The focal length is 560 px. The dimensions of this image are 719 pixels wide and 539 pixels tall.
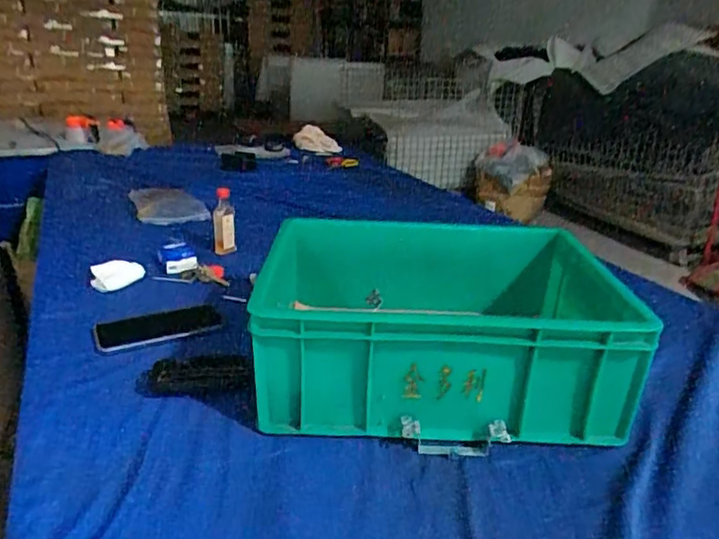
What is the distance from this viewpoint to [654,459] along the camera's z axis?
0.570m

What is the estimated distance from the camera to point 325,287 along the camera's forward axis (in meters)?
0.827

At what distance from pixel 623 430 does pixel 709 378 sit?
0.194 m

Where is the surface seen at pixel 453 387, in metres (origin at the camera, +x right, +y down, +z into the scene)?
(0.095, 0.118, 0.559)

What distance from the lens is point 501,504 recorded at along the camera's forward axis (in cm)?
51.3

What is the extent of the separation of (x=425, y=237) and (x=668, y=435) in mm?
383

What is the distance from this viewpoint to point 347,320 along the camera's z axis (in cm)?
52.0

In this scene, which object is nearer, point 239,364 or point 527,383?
point 527,383

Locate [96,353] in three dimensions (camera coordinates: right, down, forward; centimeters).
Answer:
(-32.6, 10.5, 69.1)

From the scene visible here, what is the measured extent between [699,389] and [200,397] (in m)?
0.594

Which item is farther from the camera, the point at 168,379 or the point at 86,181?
the point at 86,181

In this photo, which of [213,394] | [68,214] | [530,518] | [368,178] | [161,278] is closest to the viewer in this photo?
[530,518]

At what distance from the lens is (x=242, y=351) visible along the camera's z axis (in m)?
0.656

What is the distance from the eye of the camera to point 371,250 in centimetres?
80.8

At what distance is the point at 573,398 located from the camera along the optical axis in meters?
0.569

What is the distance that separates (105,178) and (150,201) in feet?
1.020

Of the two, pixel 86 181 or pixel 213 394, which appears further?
pixel 86 181

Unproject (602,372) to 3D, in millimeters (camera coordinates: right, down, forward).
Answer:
(244, 104, 560)

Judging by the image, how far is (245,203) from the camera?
4.601 feet

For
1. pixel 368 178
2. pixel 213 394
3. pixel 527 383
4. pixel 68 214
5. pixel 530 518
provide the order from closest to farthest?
1. pixel 530 518
2. pixel 527 383
3. pixel 213 394
4. pixel 68 214
5. pixel 368 178

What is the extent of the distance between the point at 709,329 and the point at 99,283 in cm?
90.2

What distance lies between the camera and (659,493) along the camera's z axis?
52.7 cm

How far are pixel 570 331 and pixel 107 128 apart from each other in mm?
1541
